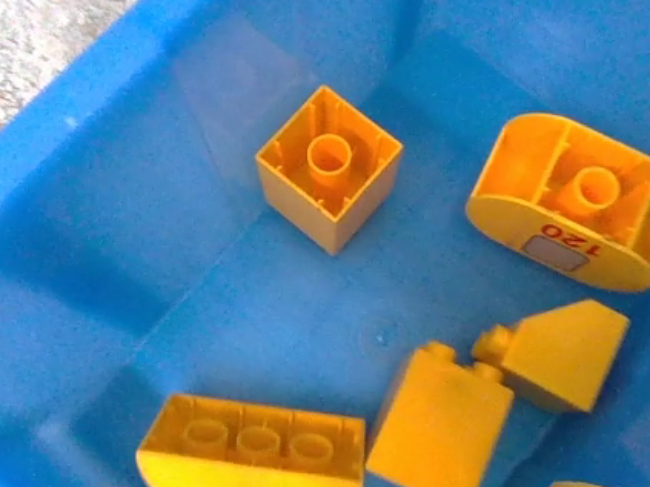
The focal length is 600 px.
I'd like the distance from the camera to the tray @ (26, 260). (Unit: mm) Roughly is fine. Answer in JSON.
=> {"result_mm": 129}
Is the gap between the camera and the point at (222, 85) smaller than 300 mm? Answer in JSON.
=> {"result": true}
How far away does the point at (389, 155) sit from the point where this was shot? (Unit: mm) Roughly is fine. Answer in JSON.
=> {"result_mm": 186}
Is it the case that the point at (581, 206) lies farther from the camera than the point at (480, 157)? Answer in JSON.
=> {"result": false}
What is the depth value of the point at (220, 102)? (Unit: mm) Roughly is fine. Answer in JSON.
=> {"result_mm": 154}
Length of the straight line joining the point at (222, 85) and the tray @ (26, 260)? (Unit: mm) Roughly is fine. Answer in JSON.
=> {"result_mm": 61}
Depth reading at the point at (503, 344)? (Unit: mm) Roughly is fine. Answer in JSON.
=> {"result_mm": 179}
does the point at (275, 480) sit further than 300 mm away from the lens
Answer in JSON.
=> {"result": false}
